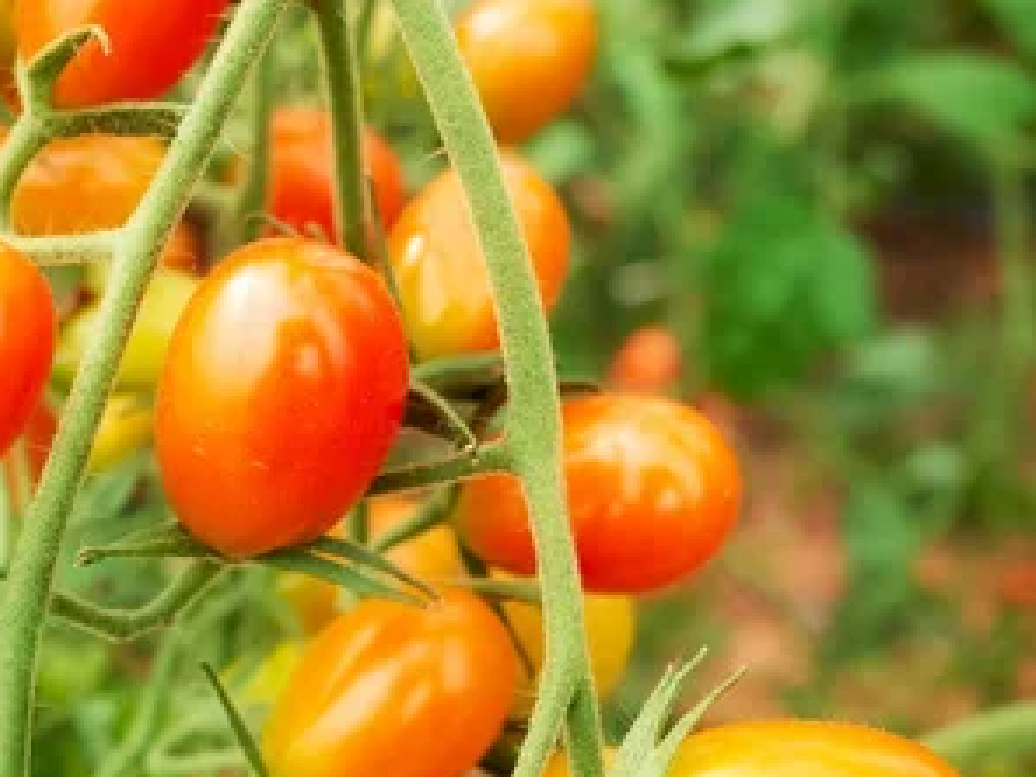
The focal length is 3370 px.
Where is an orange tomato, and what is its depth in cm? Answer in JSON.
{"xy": [463, 267], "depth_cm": 45.2}
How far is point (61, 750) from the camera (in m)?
0.57
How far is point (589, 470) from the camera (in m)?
0.44
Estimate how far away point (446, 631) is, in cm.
43.9
